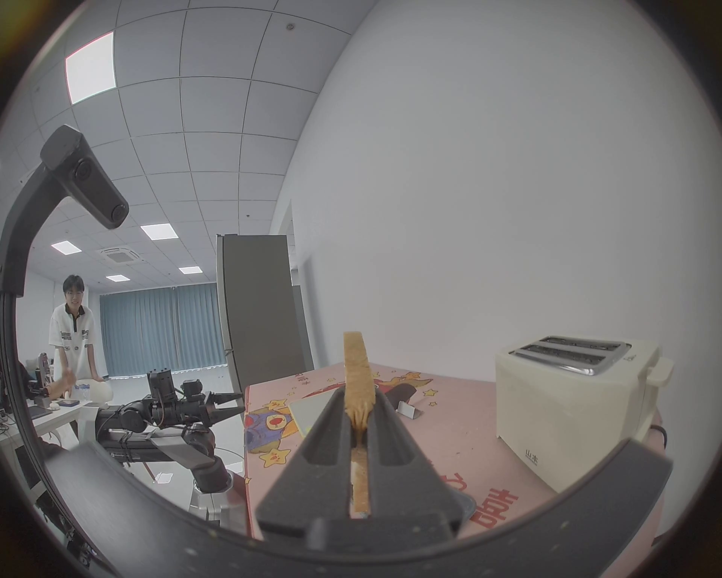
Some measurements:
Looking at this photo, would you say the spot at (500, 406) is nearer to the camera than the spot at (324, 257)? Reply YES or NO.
YES
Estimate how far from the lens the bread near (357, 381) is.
3.3 inches
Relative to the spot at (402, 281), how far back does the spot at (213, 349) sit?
151.6 inches
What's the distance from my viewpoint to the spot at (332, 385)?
27.3 inches
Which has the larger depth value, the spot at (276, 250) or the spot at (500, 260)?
the spot at (276, 250)
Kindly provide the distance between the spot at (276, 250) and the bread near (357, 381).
55.9 inches
